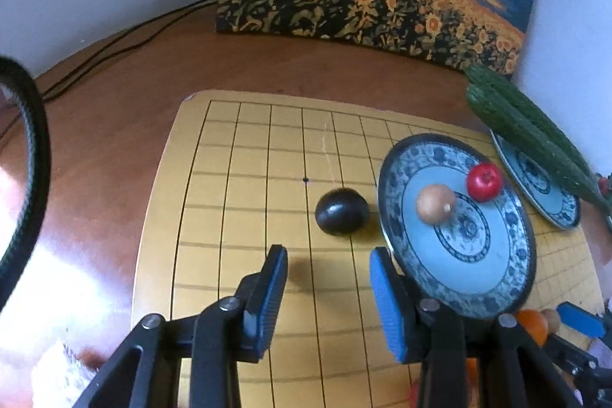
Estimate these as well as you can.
Would moving the brown round fruit at x=436, y=203 a bit to the left, as the camera sees it, bring it sideways closer to the black plum?
yes
Before grasping, the arm should get the brown round fruit at x=436, y=203 into the image centre. Should the camera yaw right or left?
right
Sliding the red fruit at x=485, y=181 straight sideways in the image until it meets the black plum, which direction would it travel: right or left?
left
